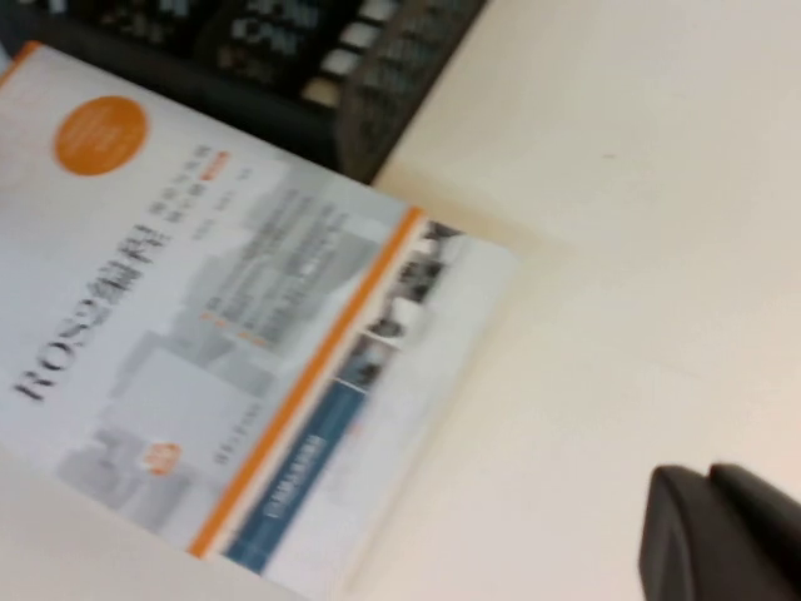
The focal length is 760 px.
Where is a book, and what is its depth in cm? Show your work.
Location: (243, 331)
Edge pixels: (112, 509), (270, 146)
Size in pixels = √((270 − 112)² + (509 − 146)²) = 396 px
Physical size ≈ 20.2 cm
Distance from the camera = focal length × physical size / size in pixels = 760 × 20.2 / 396 = 38.8 cm
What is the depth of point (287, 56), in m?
0.47
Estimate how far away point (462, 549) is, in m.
0.38
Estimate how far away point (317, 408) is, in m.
0.36
